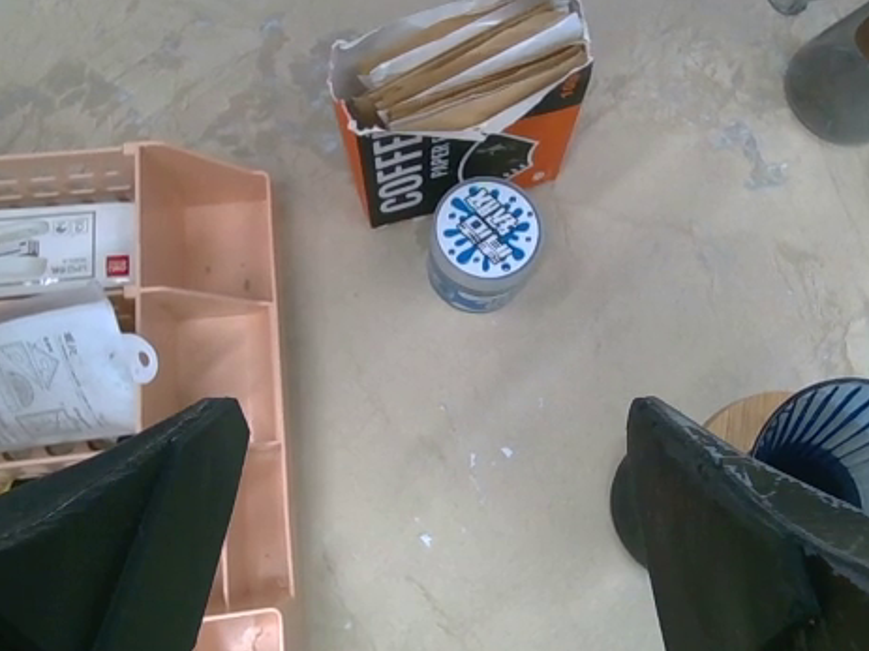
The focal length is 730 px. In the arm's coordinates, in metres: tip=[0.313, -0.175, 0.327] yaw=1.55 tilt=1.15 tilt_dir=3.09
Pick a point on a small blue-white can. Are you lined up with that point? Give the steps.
Small blue-white can: pixel (487, 237)
Spot straight below the gripper: (414, 494)
Error right in the image ≈ 0.038 m
Error up in the image ≈ 0.137 m
Image right, in the arm's axes = (cos(yaw), sin(yaw)) = (cos(1.55), sin(1.55)) = (0.021, 1.000)
Image up, in the arm's axes = (-sin(yaw), cos(yaw)) = (-1.000, 0.021)
Move = error right × image right + error up × image up = 0.038 × (0.021, 1.000) + 0.137 × (-1.000, 0.021) = (-0.136, 0.041) m
Goal = tip + move = (0.313, -0.175) + (-0.136, 0.041) = (0.177, -0.134) m
Length of the move = √((-0.136)² + 0.041²) = 0.142 m
Lined up (within 0.02 m)? 0.142 ≥ 0.02, so no
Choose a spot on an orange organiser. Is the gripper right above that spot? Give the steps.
Orange organiser: pixel (199, 302)
Spot straight below the gripper: (414, 494)
Error right in the image ≈ -0.121 m
Error up in the image ≈ 0.098 m
Image right, in the arm's axes = (cos(yaw), sin(yaw)) = (cos(1.55), sin(1.55)) = (0.021, 1.000)
Image up, in the arm's axes = (-sin(yaw), cos(yaw)) = (-1.000, 0.021)
Move = error right × image right + error up × image up = -0.121 × (0.021, 1.000) + 0.098 × (-1.000, 0.021) = (-0.101, -0.119) m
Goal = tip + move = (0.313, -0.175) + (-0.101, -0.119) = (0.212, -0.294) m
Length of the move = √((-0.101)² + (-0.119)²) = 0.156 m
Lined up (within 0.02 m)? 0.156 ≥ 0.02, so no
